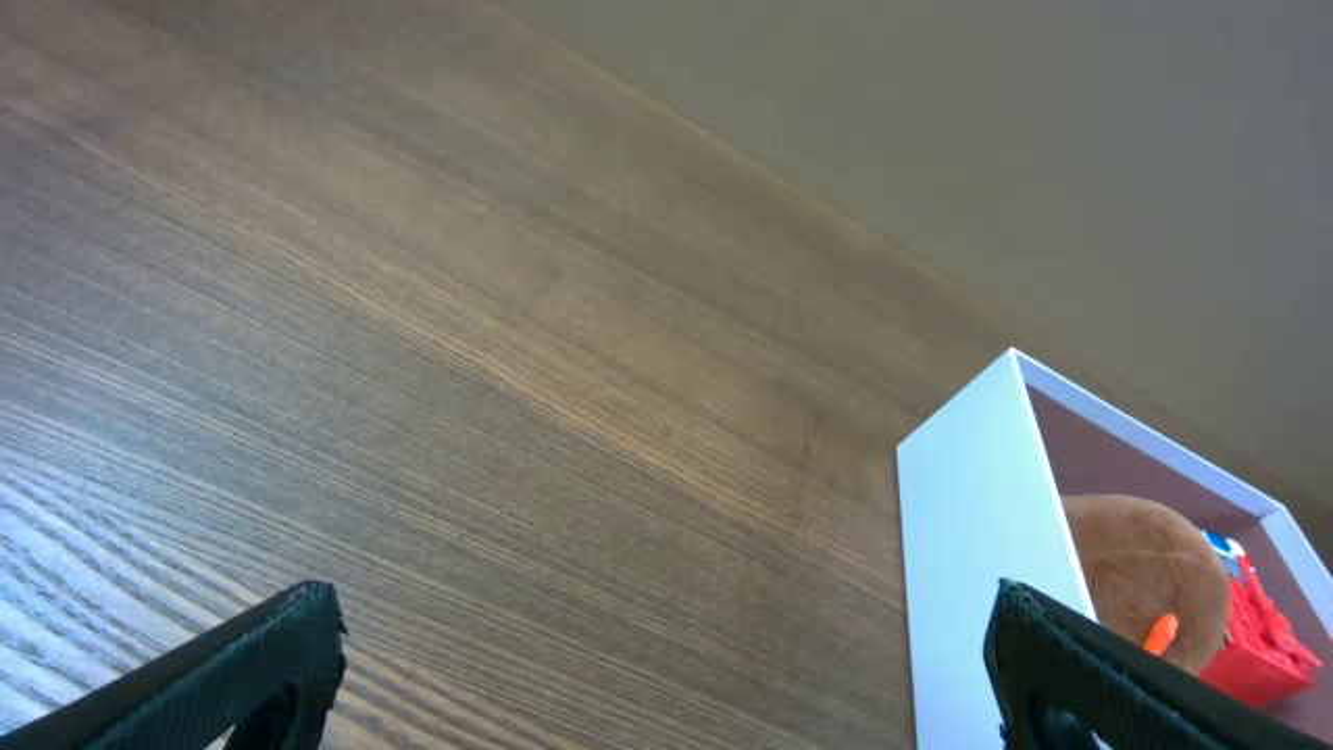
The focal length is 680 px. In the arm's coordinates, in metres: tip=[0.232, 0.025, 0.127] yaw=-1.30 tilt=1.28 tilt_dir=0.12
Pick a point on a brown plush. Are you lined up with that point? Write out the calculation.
Brown plush: pixel (1154, 573)
Where the gripper would land if lowered vertically: below the image
Gap right in the image ≈ 0.276 m
Gap up in the image ≈ 0.106 m
Image right, in the arm's axes = (cos(yaw), sin(yaw)) = (cos(-1.30), sin(-1.30)) = (0.267, -0.964)
Image up, in the arm's axes = (-sin(yaw), cos(yaw)) = (0.964, 0.267)
Move = gap right × image right + gap up × image up = 0.276 × (0.267, -0.964) + 0.106 × (0.964, 0.267) = (0.176, -0.238) m
New position = tip + move = (0.232, 0.025) + (0.176, -0.238) = (0.408, -0.213) m
Length of the move = √(0.176² + (-0.238)²) = 0.296 m
Lined up (within 0.02 m)? 0.296 ≥ 0.02, so no
